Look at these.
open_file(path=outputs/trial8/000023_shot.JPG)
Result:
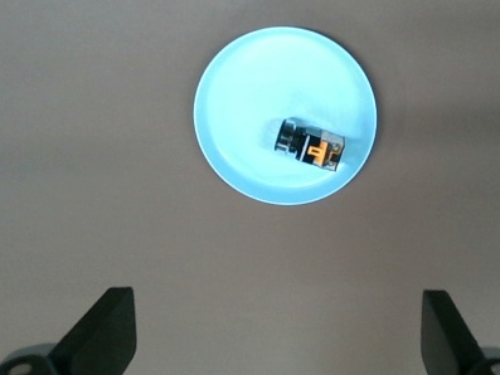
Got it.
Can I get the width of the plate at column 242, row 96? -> 18.6 centimeters
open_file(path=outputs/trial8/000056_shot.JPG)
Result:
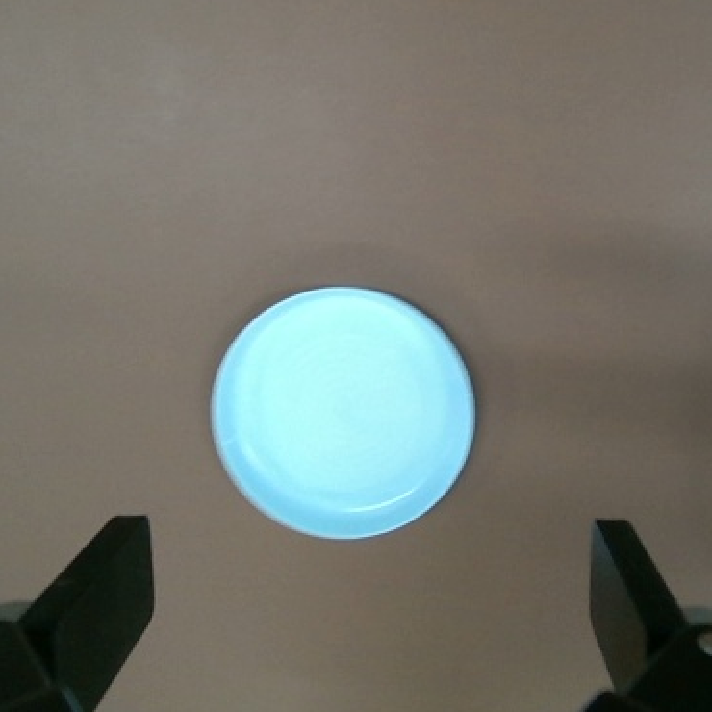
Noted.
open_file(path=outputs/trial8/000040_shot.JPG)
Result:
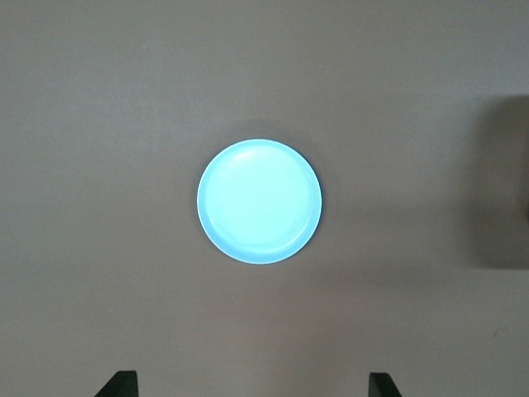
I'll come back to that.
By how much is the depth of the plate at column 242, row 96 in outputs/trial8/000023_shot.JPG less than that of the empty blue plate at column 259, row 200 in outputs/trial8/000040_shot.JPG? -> 9.4 centimeters
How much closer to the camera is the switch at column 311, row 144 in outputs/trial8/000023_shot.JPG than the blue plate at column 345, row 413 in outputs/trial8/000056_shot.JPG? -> 7.3 centimeters
